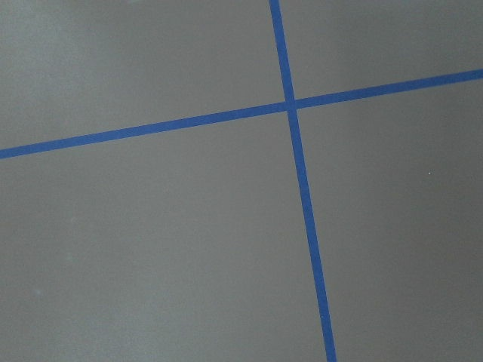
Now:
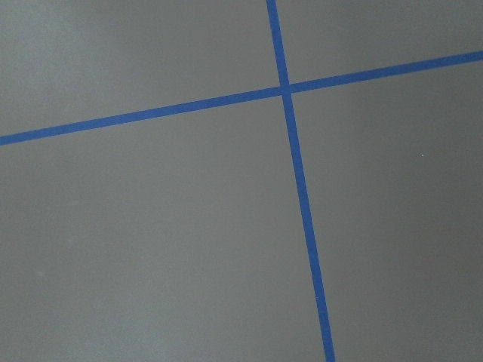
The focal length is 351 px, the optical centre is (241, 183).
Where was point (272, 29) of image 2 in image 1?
[277, 44]
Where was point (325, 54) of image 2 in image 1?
[331, 70]
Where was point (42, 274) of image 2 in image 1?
[40, 292]
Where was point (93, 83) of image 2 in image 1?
[93, 96]
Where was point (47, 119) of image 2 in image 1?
[45, 133]
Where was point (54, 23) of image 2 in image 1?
[52, 34]
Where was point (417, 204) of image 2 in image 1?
[423, 221]
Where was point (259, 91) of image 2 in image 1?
[264, 107]
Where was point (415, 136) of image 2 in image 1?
[421, 154]
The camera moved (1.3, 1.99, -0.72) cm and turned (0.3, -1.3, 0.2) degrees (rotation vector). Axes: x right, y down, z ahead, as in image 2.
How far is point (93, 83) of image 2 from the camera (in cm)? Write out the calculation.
Match in image 1: (93, 96)
Lens distortion: small
Corrected for the turn = (93, 96) rotated by (-0.3, 1.3, -0.2) degrees = (102, 99)
Shift in y = 99 − 83 = 16 px
Pixels from centre = 99 − 183 = -84 px
Depth = (focal length × move down − pixels from centre × move ahead) ÷ shift = (351 × 1.99 − (-84) × (-0.72)) ÷ 16 = (698.49 − 60.48) ÷ 16 = 638.01 ÷ 16 = 39.9 cm
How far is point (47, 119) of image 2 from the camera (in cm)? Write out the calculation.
Match in image 1: (45, 133)
Lens distortion: small
Corrected for the turn = (45, 133) rotated by (-0.3, 1.3, -0.2) degrees = (55, 136)
Shift in y = 136 − 119 = 17 px
Pixels from centre = 136 − 183 = -47 px
Depth = (focal length × move down − pixels from centre × move ahead) ÷ shift = (351 × 1.99 − (-47) × (-0.72)) ÷ 17 = (698.49 − 33.84) ÷ 17 = 664.65 ÷ 17 = 39.1 cm
